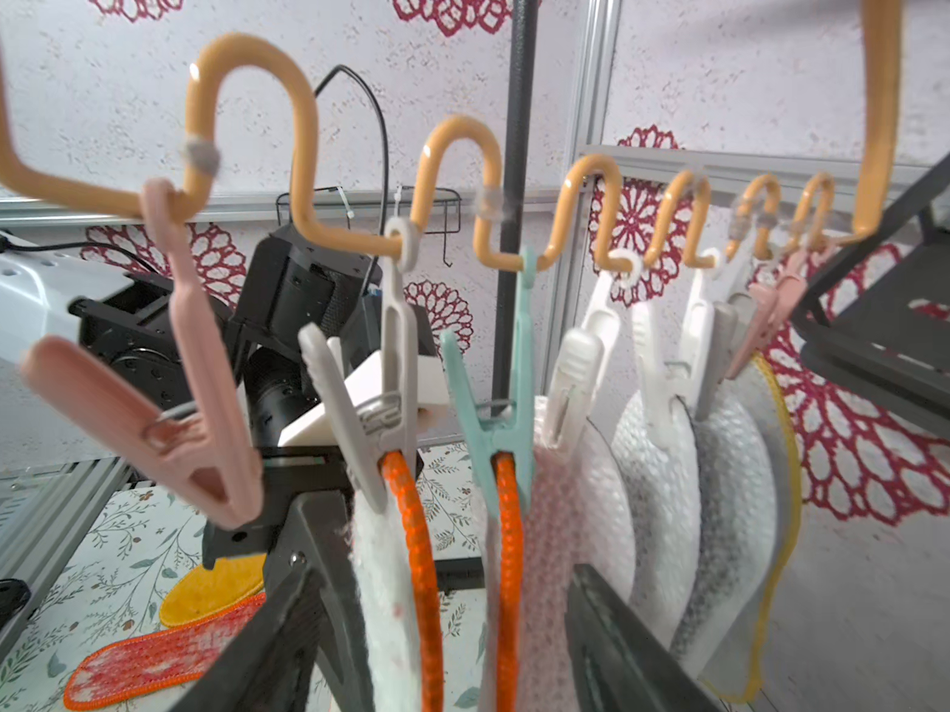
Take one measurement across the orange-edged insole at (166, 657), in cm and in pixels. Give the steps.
Real size ≈ 5.7 cm
Endpoints: (158, 632), (176, 684)
Size in pixels = sqrt((176 - 158)^2 + (684 - 632)^2) = 55 px
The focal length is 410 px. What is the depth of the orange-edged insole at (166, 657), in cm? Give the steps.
Distance = focal length * real size / size in pixels = 410 * 5.7 / 55 = 42.5 cm
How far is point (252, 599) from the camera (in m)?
0.458
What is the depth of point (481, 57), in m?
0.543
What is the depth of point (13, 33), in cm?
44.1
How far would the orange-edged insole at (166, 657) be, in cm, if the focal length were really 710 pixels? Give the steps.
Distance = focal length * real size / size in pixels = 710 * 5.7 / 55 = 73.6 cm
